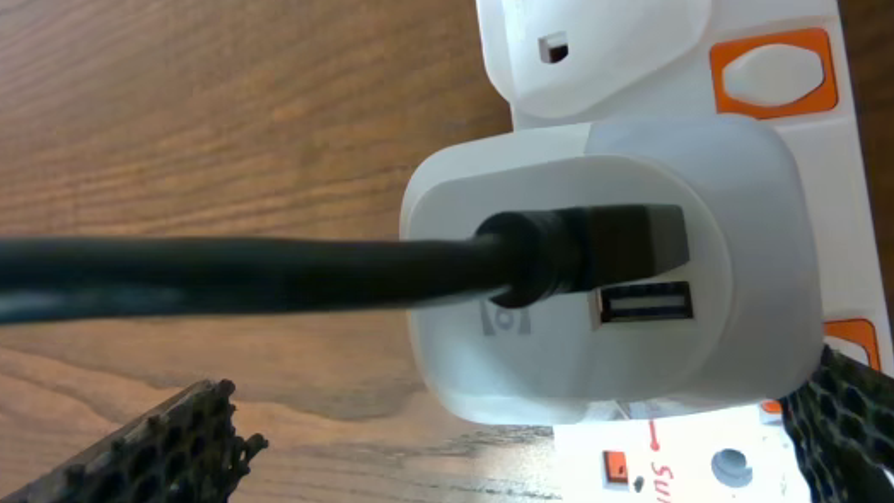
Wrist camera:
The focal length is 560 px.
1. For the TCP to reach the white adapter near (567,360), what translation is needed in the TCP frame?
Move 1.2cm to the right, 1.5cm up and 0.4cm back.
